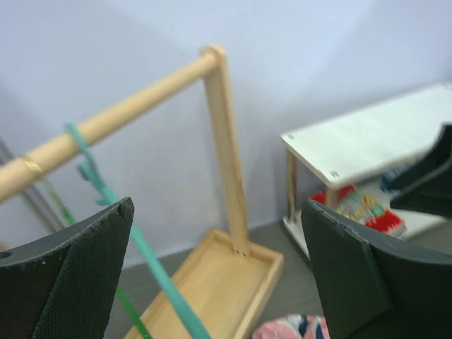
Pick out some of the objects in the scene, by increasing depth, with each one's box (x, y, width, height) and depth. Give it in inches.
teal strap: [66, 124, 144, 215]; 10.9 in
white shelf table: [281, 83, 171, 174]; 22.6 in
wooden garment rack: [0, 46, 283, 293]; 29.6 in

